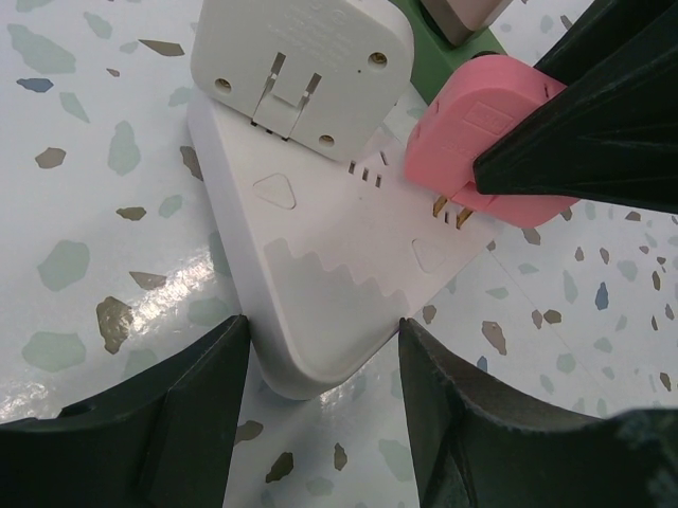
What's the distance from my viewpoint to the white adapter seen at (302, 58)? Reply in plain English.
I'd estimate 5.0 inches.
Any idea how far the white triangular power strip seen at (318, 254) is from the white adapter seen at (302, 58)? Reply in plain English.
Best guess: 2.5 inches.
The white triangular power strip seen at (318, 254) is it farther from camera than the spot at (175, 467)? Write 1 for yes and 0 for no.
1
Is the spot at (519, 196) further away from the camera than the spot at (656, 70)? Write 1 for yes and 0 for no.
1
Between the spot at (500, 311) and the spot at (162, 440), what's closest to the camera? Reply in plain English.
That's the spot at (162, 440).
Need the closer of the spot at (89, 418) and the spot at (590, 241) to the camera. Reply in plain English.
Closer: the spot at (89, 418)
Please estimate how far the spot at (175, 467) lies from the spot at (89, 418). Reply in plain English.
My estimate is 0.9 inches.
